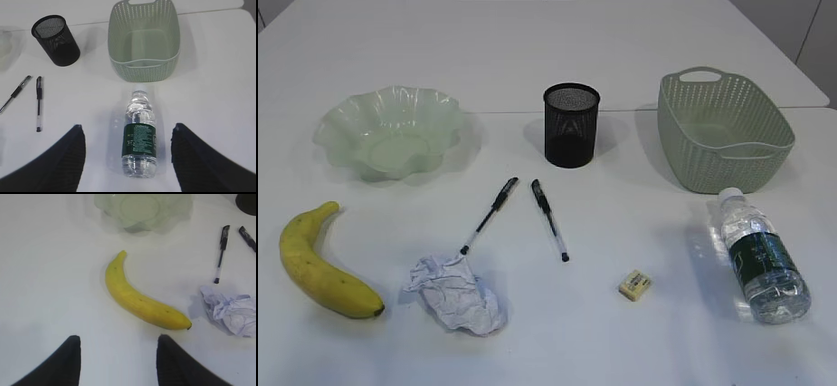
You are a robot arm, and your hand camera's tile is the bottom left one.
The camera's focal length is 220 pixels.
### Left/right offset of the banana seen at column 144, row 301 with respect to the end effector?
right 4.5 centimetres

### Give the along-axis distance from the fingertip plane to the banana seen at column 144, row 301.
24.5 centimetres

